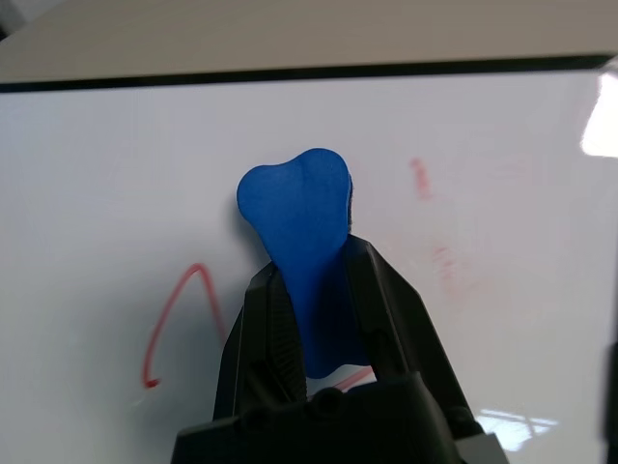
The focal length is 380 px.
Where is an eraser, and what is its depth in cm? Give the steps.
Pixel: (298, 242)
Edge pixels: (285, 162), (350, 363)
Size in pixels = sqrt((350 - 285)**2 + (363 - 162)**2) = 211 px
Physical size ~ 7.3 cm
Distance = focal length * physical size / size in pixels = 380 * 7.3 / 211 = 13.1 cm
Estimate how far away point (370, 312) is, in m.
0.09
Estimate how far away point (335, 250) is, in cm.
12.5
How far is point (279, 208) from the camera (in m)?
0.12
